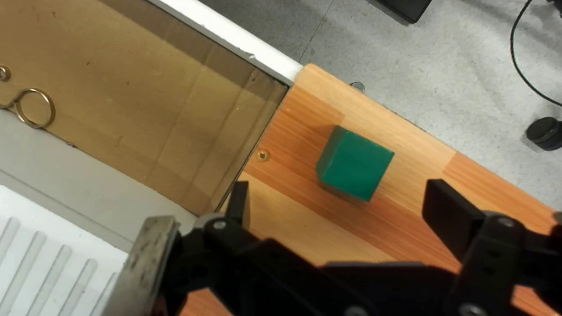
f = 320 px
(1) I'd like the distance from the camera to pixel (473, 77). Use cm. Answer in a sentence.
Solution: Seen from the camera, pixel (473, 77) lies at a depth of 73.9 cm.
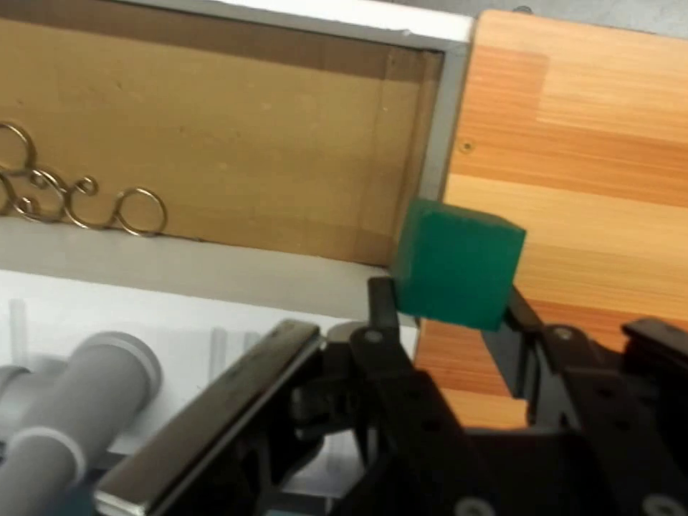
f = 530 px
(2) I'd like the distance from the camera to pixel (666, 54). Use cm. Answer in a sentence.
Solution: Seen from the camera, pixel (666, 54) lies at a depth of 24.3 cm.
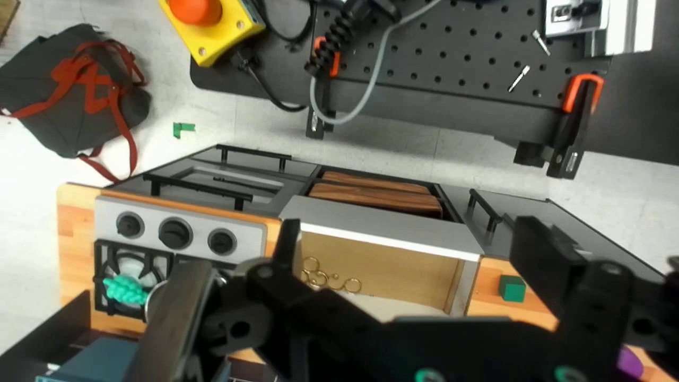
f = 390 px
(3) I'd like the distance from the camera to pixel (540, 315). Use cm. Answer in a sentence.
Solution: Seen from the camera, pixel (540, 315) lies at a depth of 62.7 cm.
